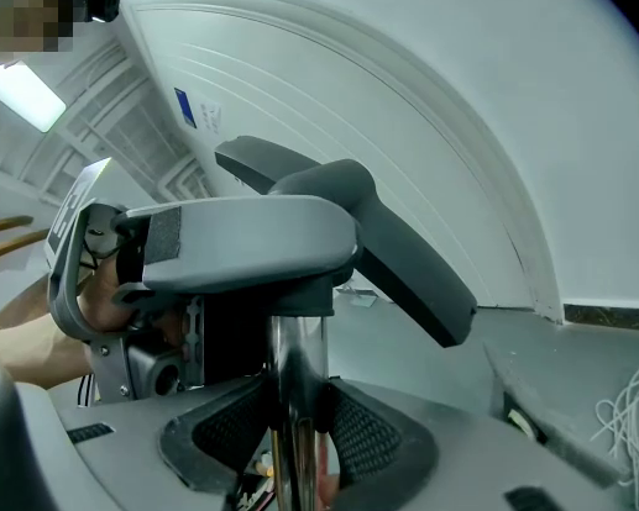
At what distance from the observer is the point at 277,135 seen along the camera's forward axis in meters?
0.692

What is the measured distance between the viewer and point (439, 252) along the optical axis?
624 millimetres

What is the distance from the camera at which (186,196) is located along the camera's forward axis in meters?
2.003

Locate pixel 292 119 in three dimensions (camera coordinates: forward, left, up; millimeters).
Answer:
(584, 84, 476)

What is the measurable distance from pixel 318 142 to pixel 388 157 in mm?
252

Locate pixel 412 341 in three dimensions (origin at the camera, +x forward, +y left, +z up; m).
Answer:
(0.831, -0.473, -0.415)

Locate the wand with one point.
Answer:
(297, 469)

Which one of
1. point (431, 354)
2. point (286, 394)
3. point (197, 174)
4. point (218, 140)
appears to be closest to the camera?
point (286, 394)

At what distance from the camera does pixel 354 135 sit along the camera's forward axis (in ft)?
1.667

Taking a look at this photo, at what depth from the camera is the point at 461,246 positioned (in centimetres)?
53.6

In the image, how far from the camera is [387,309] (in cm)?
123.6

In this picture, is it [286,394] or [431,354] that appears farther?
[431,354]

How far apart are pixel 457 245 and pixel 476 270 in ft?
0.411

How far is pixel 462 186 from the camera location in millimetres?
409

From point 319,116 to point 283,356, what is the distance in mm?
647

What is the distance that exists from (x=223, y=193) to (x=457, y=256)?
243.1cm

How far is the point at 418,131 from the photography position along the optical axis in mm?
387

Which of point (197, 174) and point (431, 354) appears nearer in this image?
point (431, 354)
